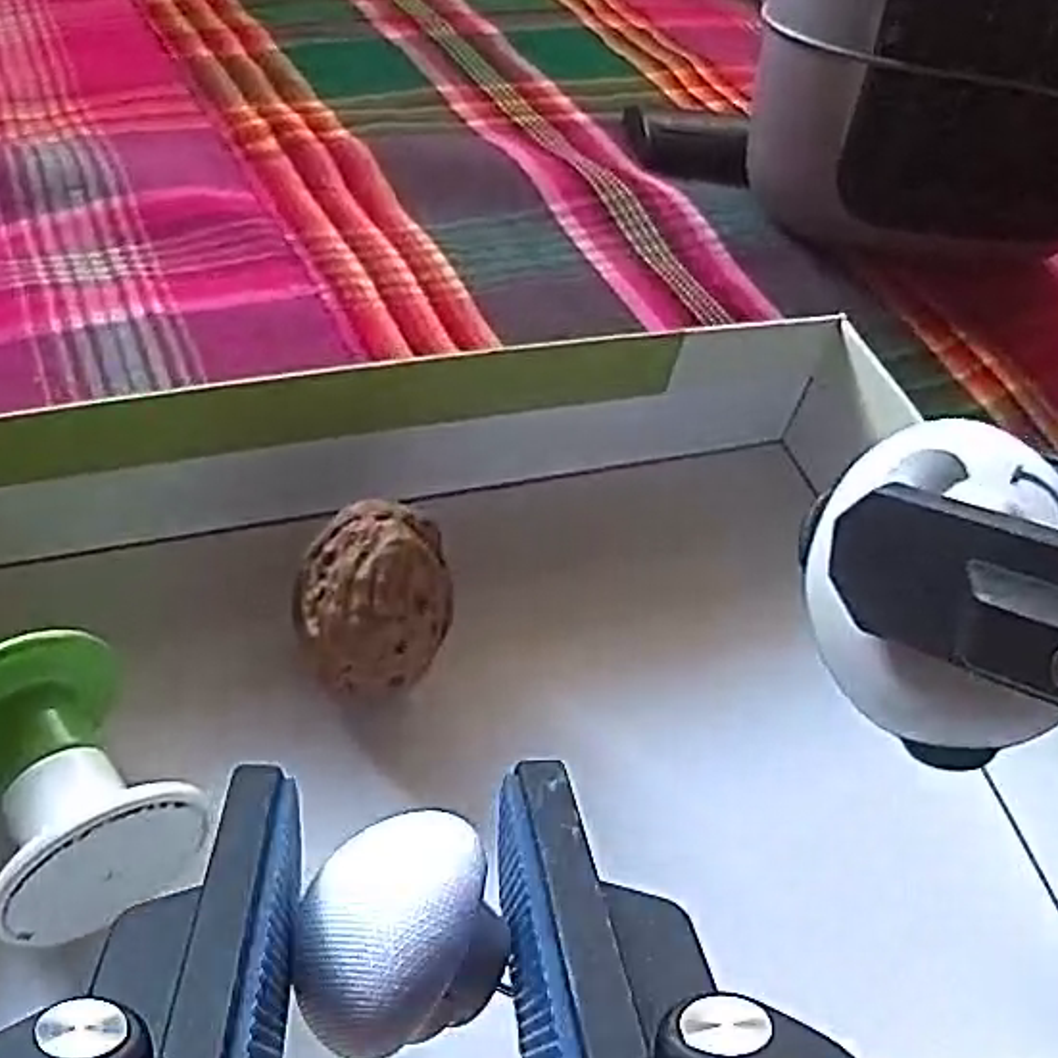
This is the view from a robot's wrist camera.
Would the walnut be right of centre in a horizontally flipped copy of this image? yes
On a centred gripper, which side is a bumper pad against the walnut least needed, left or right? right
